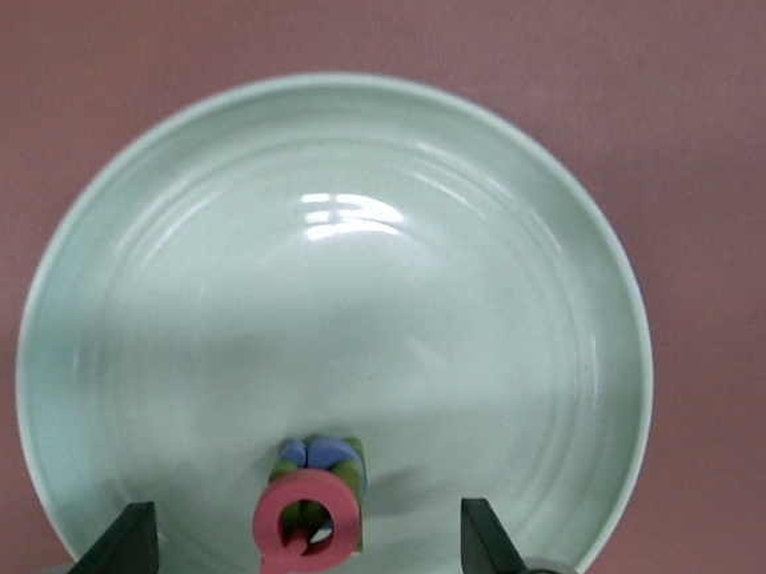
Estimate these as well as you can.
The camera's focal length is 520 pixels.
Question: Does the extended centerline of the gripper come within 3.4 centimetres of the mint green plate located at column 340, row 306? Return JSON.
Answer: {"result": false}

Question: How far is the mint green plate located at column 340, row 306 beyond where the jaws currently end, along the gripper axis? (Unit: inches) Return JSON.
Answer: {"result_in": 0.8}

